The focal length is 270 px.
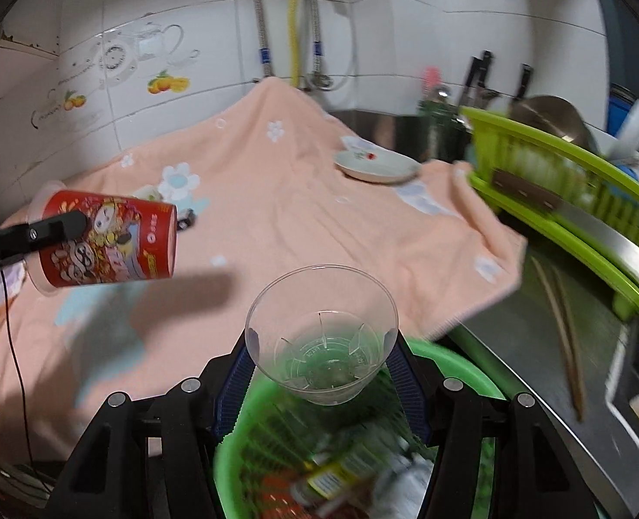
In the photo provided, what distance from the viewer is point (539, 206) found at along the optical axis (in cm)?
26.6

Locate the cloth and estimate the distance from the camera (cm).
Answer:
(303, 214), 39.3 cm

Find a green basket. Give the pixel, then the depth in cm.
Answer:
[459,362], 22.6 cm

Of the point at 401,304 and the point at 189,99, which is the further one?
the point at 189,99

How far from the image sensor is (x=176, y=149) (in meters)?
0.51

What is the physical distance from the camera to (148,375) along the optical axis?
196mm

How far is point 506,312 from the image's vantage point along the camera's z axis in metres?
0.23

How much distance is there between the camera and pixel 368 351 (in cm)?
13.1

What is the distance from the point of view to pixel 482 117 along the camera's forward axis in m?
0.30

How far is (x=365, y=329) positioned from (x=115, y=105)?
67.7cm

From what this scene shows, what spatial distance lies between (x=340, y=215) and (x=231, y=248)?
0.533ft

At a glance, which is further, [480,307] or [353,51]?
[353,51]

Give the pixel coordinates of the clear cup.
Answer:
(320,331)

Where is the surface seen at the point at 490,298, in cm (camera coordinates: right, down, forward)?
(18.6, 4.1, 24.6)

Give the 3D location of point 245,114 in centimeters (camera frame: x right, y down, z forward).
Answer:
(-16.5, -32.7, 52.1)

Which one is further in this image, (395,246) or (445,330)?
(395,246)

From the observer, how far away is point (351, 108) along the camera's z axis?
691 millimetres

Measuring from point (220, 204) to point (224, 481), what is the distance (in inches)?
17.14

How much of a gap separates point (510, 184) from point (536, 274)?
5.17 inches

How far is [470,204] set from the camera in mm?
348
